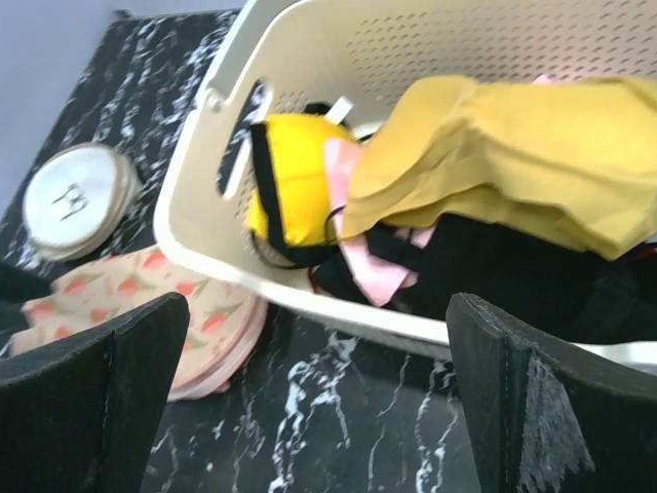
The camera sees the surface at <147, 76> at a depth of 0.712 m.
The depth of the surface at <200, 471> is 0.426 m.
The distance between the lens and the surface at <389, 421> is 0.383 m.
Of the pair the surface at <418, 237> and the surface at <496, 407>, the one farther out is the surface at <418, 237>.
Along the camera's viewing axis, the surface at <360, 366> is 0.411 m out.
Straight-line distance, the surface at <389, 421> to the surface at <74, 203>: 0.507 m.
